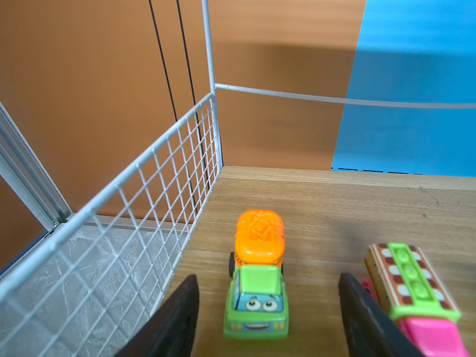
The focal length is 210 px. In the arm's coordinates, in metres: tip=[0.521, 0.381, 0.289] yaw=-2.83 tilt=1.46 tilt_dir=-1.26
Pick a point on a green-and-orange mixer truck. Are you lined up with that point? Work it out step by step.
Green-and-orange mixer truck: at (256, 287)
Where the gripper would land, going straight down: (266, 283)
Offset right in the image ≈ -0.004 m
Offset up in the image ≈ -0.003 m
Image right, in the arm's axes = (cos(yaw), sin(yaw)) = (cos(-2.83), sin(-2.83)) = (-0.952, -0.307)
Image up, in the arm's axes = (-sin(yaw), cos(yaw)) = (0.307, -0.952)
Move = offset right · image right + offset up · image up = -0.004 · (-0.952, -0.307) + (-0.003) · (0.307, -0.952) = (0.003, 0.004) m
Goal = tip + move = (0.521, 0.381) + (0.003, 0.004) = (0.524, 0.385) m
Distance to move = √(0.003² + 0.004²) = 0.005 m
Lined up (within 0.02 m)? 0.005 < 0.02, so yes
